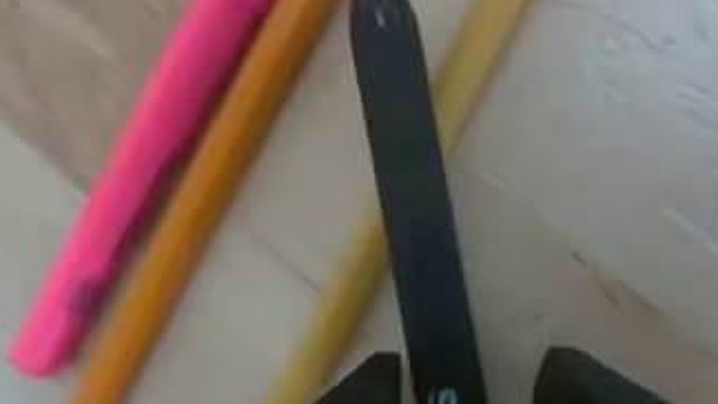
How much distance separates the camera from the spot at pixel (147, 298)?
A) 10.4 centimetres
B) 15.9 centimetres
C) 6.8 centimetres
D) 24.2 centimetres
A
Looking at this photo, what's the depth of the spot at pixel (690, 369)?
A) 5.1 centimetres
B) 8.8 centimetres
C) 3.0 centimetres
B
Report the depth value at the spot at pixel (80, 129).
A) 11.4 centimetres
B) 6.1 centimetres
A
So how far away from us is the spot at pixel (592, 169) in this picture?
A) 9.2 centimetres
B) 18.6 centimetres
A
